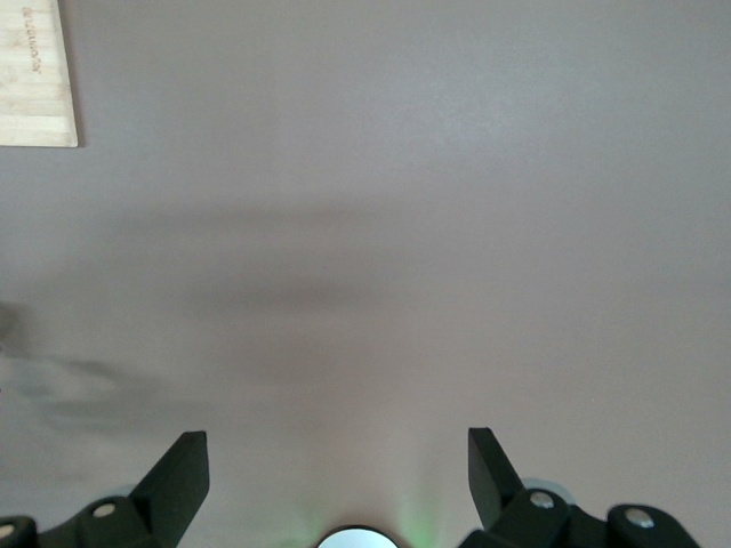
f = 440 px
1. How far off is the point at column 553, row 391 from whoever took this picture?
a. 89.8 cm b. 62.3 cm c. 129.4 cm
b
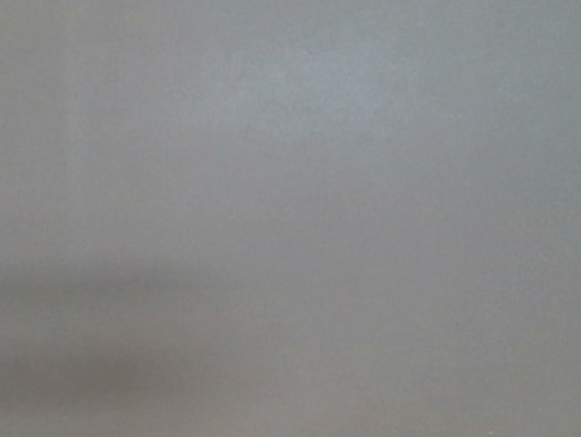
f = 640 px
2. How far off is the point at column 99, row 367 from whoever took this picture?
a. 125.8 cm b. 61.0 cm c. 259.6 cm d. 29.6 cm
b
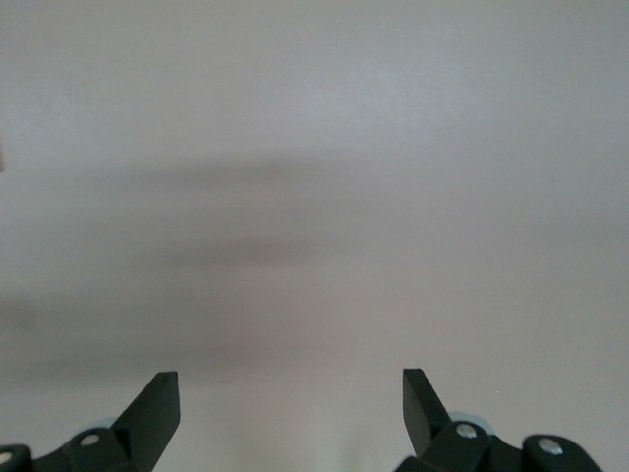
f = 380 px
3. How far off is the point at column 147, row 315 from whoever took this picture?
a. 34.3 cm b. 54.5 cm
b
